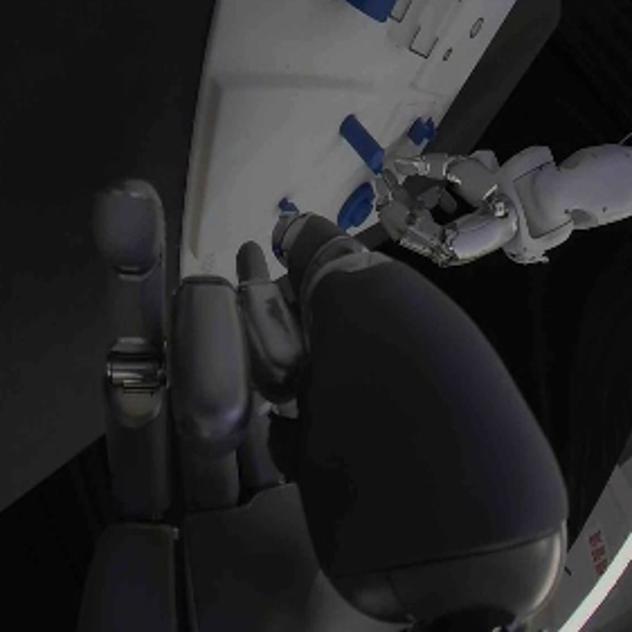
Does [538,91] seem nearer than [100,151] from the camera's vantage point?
No

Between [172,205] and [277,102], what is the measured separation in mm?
88

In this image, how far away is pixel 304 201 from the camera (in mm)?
262

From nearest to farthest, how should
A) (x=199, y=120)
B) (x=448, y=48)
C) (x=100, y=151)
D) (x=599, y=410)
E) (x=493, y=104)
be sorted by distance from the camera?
1. (x=100, y=151)
2. (x=199, y=120)
3. (x=448, y=48)
4. (x=493, y=104)
5. (x=599, y=410)

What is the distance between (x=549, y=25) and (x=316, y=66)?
65.4 cm

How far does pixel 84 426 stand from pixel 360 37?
38.1 cm

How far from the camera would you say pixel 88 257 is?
6.08 inches

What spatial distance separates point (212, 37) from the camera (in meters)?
0.12

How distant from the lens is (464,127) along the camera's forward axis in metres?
0.50

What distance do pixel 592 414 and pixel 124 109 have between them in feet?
4.03

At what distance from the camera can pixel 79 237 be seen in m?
0.14

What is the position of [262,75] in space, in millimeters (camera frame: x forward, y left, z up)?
(146, 32, 107)

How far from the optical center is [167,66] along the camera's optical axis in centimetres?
11.6

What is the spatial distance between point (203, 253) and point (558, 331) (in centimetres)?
101.5

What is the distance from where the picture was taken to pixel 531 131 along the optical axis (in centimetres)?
84.2

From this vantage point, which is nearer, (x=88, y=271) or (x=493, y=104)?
(x=88, y=271)

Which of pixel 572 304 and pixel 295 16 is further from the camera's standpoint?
pixel 572 304

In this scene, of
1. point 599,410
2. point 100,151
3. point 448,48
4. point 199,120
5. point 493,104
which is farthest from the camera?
point 599,410

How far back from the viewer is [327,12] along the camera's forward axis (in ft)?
0.46

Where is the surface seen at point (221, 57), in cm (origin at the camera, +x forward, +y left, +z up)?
(12.4, 4.8, 10.2)

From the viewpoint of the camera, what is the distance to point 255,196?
0.21 m

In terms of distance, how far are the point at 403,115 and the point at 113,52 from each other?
11.06 inches

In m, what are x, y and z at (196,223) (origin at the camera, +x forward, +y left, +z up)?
(0.186, 0.078, 0.047)
